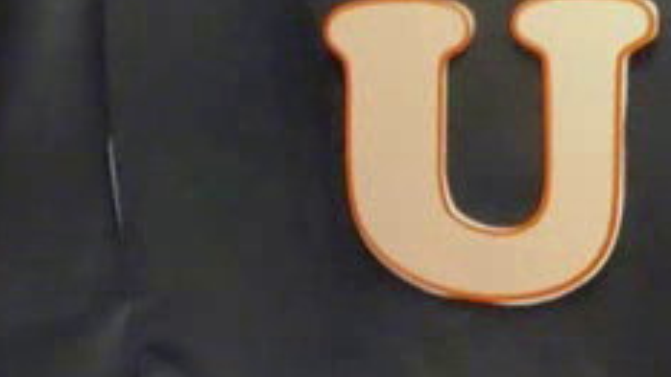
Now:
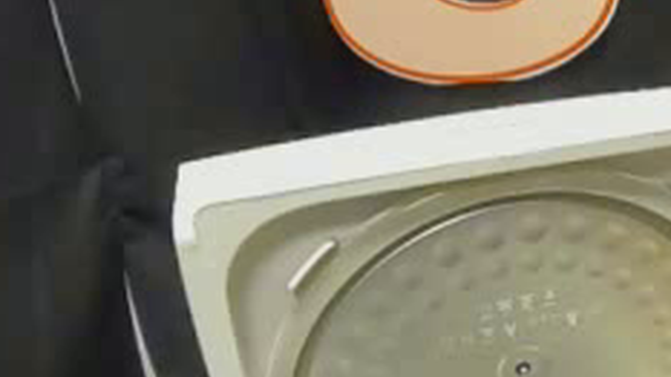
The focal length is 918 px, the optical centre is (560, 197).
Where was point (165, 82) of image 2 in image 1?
[204, 237]
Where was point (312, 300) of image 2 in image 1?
out of view
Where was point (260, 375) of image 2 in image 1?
out of view
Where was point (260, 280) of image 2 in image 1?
out of view
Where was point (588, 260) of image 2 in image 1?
out of view
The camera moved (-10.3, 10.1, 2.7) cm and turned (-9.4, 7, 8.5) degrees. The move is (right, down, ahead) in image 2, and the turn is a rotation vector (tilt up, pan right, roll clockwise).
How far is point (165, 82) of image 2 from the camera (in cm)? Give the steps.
In image 1: (204, 237)
Lens distortion: too large to triangulate
Depth by eye ≈ 91.9 cm
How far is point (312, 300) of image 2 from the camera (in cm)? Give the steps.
In image 1: out of view, so can't triangulate
Depth by eye ≈ 33.1 cm
